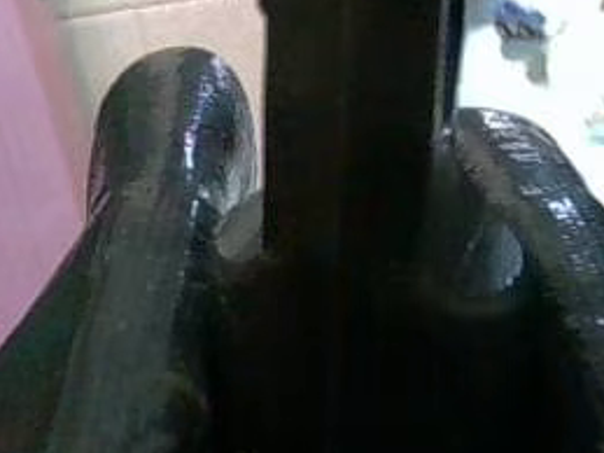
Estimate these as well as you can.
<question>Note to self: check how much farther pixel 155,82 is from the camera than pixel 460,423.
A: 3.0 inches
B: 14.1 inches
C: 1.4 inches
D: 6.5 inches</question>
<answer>C</answer>
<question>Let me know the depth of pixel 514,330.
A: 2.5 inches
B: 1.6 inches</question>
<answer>A</answer>
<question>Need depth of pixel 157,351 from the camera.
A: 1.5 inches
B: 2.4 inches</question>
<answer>B</answer>
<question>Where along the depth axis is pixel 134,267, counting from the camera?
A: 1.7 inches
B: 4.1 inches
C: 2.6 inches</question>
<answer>C</answer>
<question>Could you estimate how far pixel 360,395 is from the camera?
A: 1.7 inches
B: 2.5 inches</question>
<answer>B</answer>
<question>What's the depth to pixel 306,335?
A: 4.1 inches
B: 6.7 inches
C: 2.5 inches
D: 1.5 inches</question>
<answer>C</answer>
